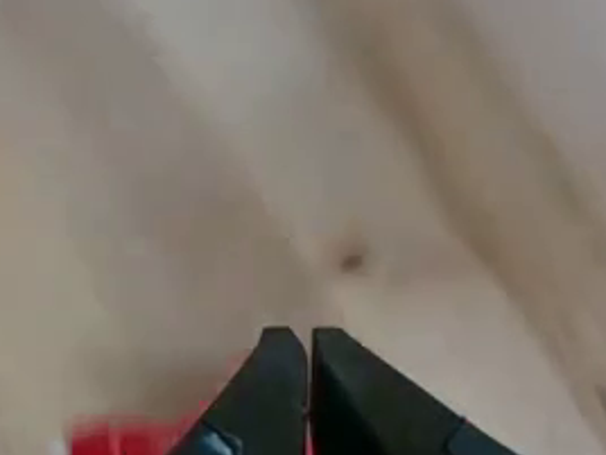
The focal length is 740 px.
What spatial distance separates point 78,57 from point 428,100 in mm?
77

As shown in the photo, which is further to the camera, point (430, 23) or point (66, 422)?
point (66, 422)

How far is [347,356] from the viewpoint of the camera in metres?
0.10

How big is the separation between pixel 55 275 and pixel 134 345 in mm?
25

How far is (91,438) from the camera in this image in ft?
0.57

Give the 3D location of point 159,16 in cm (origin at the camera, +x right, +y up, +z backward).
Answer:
(-3.1, 4.5, -15.8)

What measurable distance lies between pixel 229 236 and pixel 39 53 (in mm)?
59

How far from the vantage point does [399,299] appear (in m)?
0.16

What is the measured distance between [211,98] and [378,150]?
3.8cm

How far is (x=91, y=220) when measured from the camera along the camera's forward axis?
0.547ft

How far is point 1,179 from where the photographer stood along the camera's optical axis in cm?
16.7

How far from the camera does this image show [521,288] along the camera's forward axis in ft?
0.53

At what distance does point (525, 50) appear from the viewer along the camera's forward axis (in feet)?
0.50

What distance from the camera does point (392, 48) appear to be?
15.4 cm

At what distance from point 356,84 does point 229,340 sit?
2.50 inches

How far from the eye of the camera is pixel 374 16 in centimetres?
15.4

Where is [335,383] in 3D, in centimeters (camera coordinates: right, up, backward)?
(0.4, -1.8, -8.6)

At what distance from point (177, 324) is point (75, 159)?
44mm

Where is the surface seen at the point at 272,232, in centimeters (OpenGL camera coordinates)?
(-0.7, -0.1, -16.3)

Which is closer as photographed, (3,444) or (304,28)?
(304,28)
